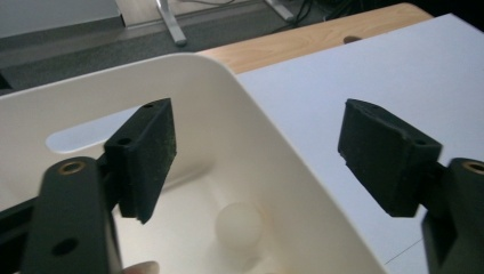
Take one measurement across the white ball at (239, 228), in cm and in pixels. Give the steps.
Physical size ~ 4.4 cm
Edge pixels: (239, 203), (239, 250)
Apparent size = 250 - 203 = 47 px
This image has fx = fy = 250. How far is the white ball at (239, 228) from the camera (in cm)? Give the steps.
Depth = focal length * physical size / apparent size = 250 * 4.4 / 47 = 23.4 cm
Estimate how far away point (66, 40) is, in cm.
149.7
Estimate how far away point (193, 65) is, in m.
0.177
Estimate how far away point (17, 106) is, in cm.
15.1
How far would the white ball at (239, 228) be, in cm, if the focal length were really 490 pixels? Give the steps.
Depth = focal length * physical size / apparent size = 490 * 4.4 / 47 = 45.9 cm
